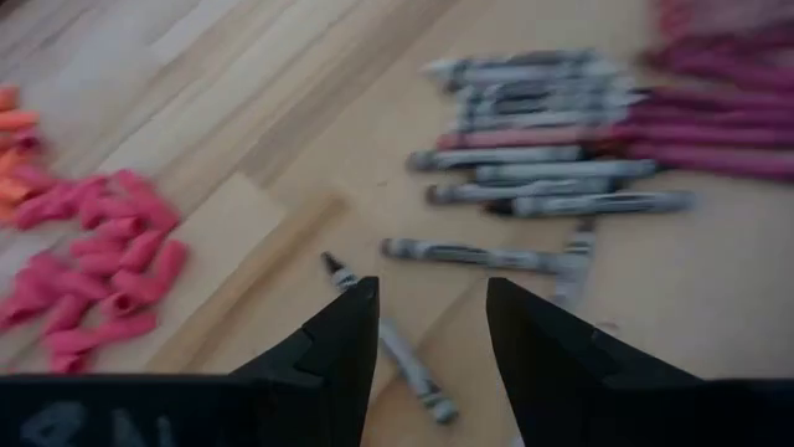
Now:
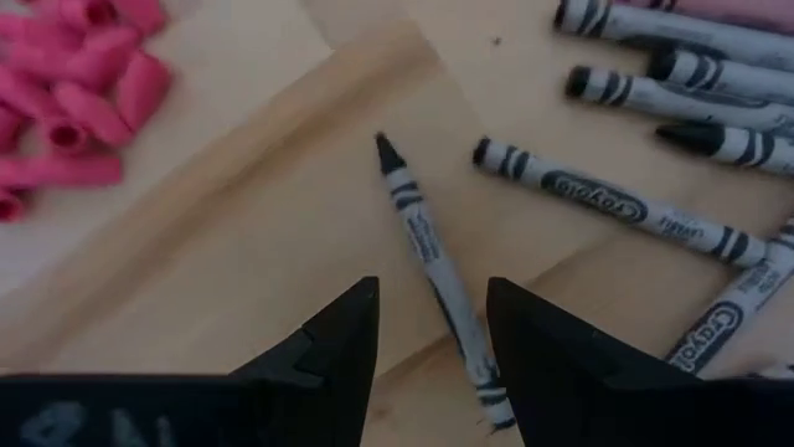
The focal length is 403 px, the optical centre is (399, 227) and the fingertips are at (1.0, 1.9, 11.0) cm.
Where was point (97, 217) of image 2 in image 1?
[139, 358]
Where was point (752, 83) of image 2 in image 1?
[522, 173]
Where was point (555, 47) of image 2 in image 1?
[415, 179]
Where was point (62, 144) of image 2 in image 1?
[118, 310]
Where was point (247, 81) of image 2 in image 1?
[236, 242]
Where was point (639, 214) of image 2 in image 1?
[488, 257]
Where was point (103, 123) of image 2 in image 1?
[146, 288]
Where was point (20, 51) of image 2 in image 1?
[89, 259]
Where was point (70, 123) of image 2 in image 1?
[125, 293]
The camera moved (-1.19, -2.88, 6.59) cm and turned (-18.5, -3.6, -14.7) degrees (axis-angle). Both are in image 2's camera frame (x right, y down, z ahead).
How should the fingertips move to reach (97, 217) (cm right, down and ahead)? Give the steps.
Match in image 1: (139, 358)
Lens distortion: small
Corrected for the turn = (139, 358) rotated by (18.5, 3.6, 14.7) degrees = (172, 161)
Disparity in x = 172 - 97 = 75 px
Pixels from centre = 172 - 399 = -227 px
Depth = (focal length × move right - pixels from centre × move ahead) / disparity = (403 × (-1.19) - (-227) × 6.59) / 75 = (-479.57 - (-1495.93)) / 75 = 1016.36 / 75 = 13.6 cm
Right of the camera = (x - centre x) × depth / focal length = (97 - 399) × 13.6 / 403 = -10.2 cm
Down from the camera = (y - centre y) × depth / focal length = (217 - 227) × 13.6 / 403 = -0.3 cm
From the fingertips = (right, down, depth) - fingertips = (-10.2, -0.3, 13.6) - (1.0, 1.9, 11.0) = (-11.2, -2.2, 2.6) cm
Is that point where the fingertips would close? no
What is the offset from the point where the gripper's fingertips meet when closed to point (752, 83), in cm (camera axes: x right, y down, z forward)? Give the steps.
Match in image 1: (522, 173)
Lens distortion: small
Corrected for the turn = (522, 173) rotated by (18.5, 3.6, 14.7) degrees = (591, 70)
Disparity in x = 591 - 752 = -161 px
Pixels from centre = 591 - 399 = 192 px
Depth = (focal length × move right - pixels from centre × move ahead) / disparity = (403 × (-1.19) - 192 × 6.59) / (-161) = (-479.57 - 1265.28) / (-161) = -1744.85 / (-161) = 10.8 cm
Right of the camera ≈ 9.6 cm
Down from the camera ≈ -3.9 cm
From the fingertips = (right, down, depth) - fingertips = (9.6, -3.9, 10.8) - (1.0, 1.9, 11.0) = (8.6, -5.8, -0.2) cm
Is that point where the fingertips would close? no
